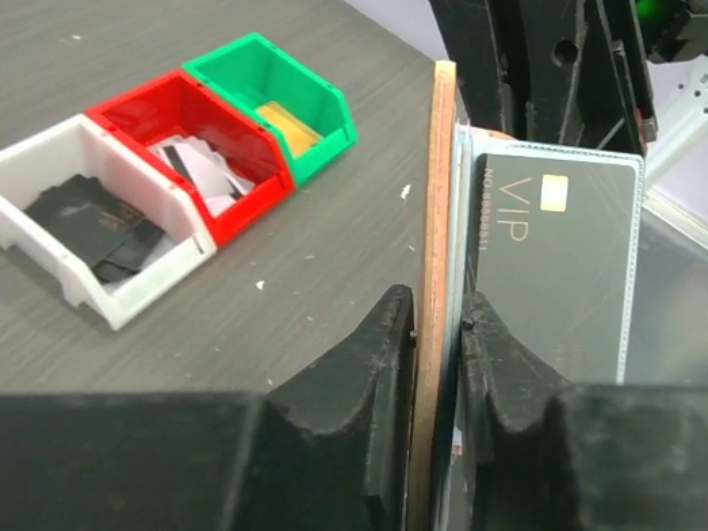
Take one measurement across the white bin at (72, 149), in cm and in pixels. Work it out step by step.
True span ≈ 18.9 cm
Edges: (7, 148), (173, 285)
Span in pixels = √((173 - 7)² + (285 - 148)²) = 215 px
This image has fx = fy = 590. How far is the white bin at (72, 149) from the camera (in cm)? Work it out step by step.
Distance = focal length · true span / span in pixels = 590 · 18.9 / 215 = 51.9 cm
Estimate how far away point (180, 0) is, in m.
0.84
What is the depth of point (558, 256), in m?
0.18
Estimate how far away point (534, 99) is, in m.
0.20
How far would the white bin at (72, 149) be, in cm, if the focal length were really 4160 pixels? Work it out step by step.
Distance = focal length · true span / span in pixels = 4160 · 18.9 / 215 = 365.7 cm
